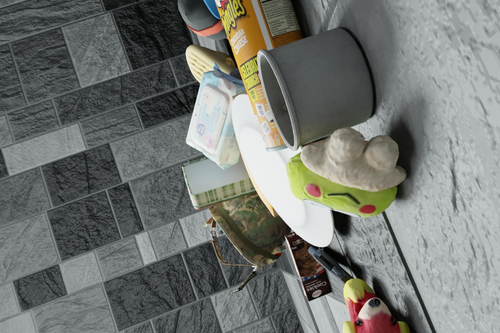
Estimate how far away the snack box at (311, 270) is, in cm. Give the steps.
Edges: (292, 231), (317, 298)
Physical span ≈ 14.2 cm
Apparent span = sqrt((317 - 292)^2 + (298 - 231)^2) = 72 px
Focal length ≈ 440 px
Depth = focal length * physical span / apparent span = 440 * 14.2 / 72 = 86.8 cm
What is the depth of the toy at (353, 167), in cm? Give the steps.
Edges: (286, 171), (405, 171)
Physical span ≈ 9.3 cm
Apparent span = 405 - 286 = 119 px
Depth = focal length * physical span / apparent span = 440 * 9.3 / 119 = 34.4 cm
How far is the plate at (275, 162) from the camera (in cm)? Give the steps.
Edges: (238, 95), (320, 247)
Physical span ≈ 24.3 cm
Apparent span = sqrt((320 - 238)^2 + (247 - 95)^2) = 173 px
Depth = focal length * physical span / apparent span = 440 * 24.3 / 173 = 61.8 cm
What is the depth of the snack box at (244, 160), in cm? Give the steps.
Edges: (231, 97), (273, 216)
Physical span ≈ 22.6 cm
Apparent span = sqrt((273 - 231)^2 + (216 - 97)^2) = 126 px
Depth = focal length * physical span / apparent span = 440 * 22.6 / 126 = 78.9 cm
